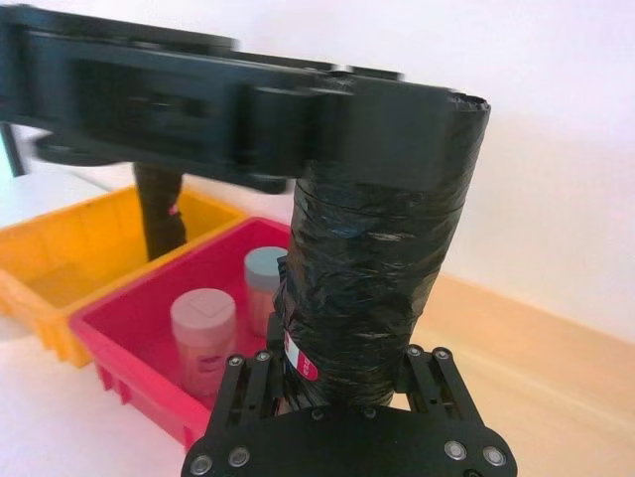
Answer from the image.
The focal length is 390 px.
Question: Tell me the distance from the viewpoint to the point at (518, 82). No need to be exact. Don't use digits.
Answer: thirty-one centimetres

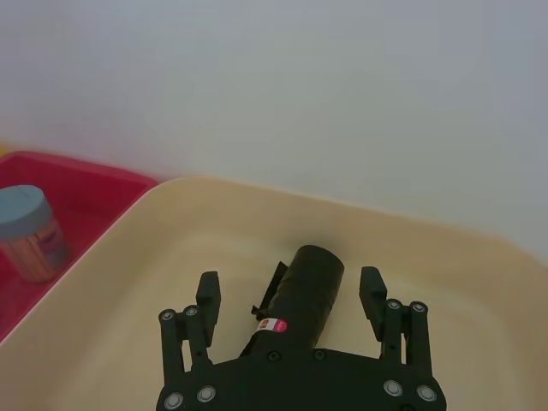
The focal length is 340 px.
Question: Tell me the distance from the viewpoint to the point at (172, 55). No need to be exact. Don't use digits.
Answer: twenty-eight centimetres

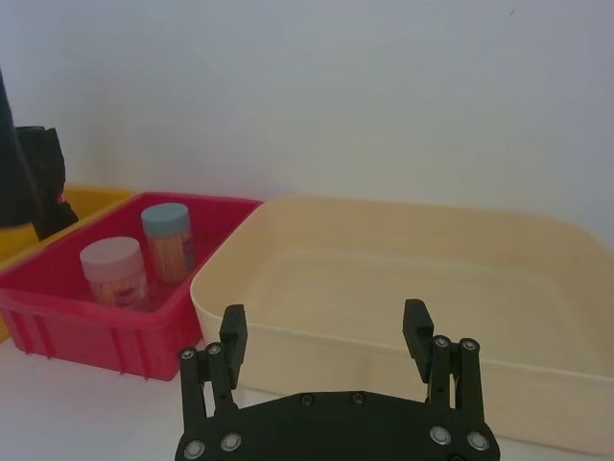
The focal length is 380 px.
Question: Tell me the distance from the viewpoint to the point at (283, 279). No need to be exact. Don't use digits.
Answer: forty-five centimetres

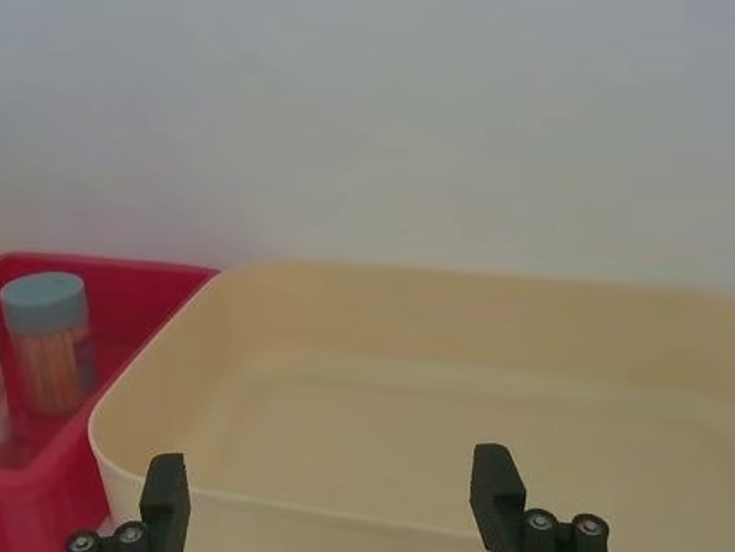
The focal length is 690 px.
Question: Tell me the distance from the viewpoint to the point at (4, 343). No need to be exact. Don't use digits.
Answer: forty-eight centimetres

